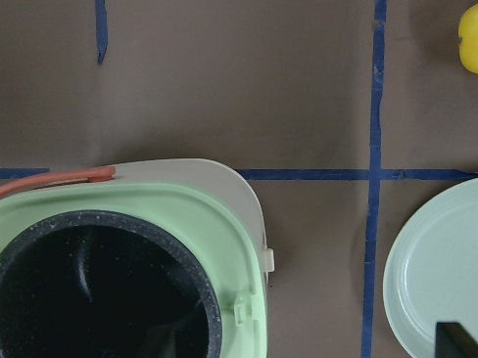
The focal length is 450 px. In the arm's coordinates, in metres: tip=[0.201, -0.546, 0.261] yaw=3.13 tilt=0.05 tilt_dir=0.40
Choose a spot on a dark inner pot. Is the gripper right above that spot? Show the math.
Dark inner pot: at (100, 309)
Where the gripper would land: (294, 202)
Error right in the picture: about -0.159 m
Error up in the picture: about -0.075 m
Picture right, in the arm's axes = (cos(yaw), sin(yaw)) = (cos(3.13), sin(3.13)) = (-1.000, 0.012)
Picture up, in the arm's axes = (-sin(yaw), cos(yaw)) = (-0.012, -1.000)
Move = error right * picture right + error up * picture up = -0.159 * (-1.000, 0.012) + (-0.075) * (-0.012, -1.000) = (0.160, 0.073) m
New position = tip + move = (0.201, -0.546) + (0.160, 0.073) = (0.361, -0.473) m
Distance to move = sqrt(0.160^2 + 0.073^2) = 0.176 m
Lined up (within 0.02 m)? 0.176 >= 0.02, so no
